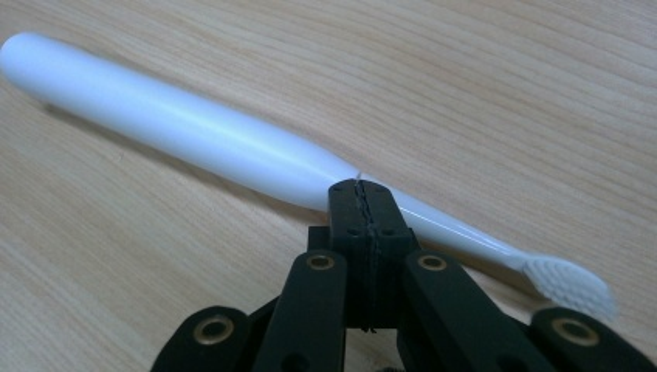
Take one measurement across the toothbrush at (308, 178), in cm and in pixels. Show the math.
True size: about 2.0 cm
Edges: (298, 205), (321, 148)
Apparent size = sqrt((321 - 298)^2 + (205 - 148)^2) = 61 px
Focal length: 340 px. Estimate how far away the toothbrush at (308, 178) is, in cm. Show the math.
Depth = focal length * true size / apparent size = 340 * 2.0 / 61 = 11.1 cm
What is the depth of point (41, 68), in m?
0.136
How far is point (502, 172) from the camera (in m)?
0.127
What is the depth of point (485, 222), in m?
0.122
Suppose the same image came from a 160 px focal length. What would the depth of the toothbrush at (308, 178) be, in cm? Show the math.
Depth = focal length * true size / apparent size = 160 * 2.0 / 61 = 5.2 cm
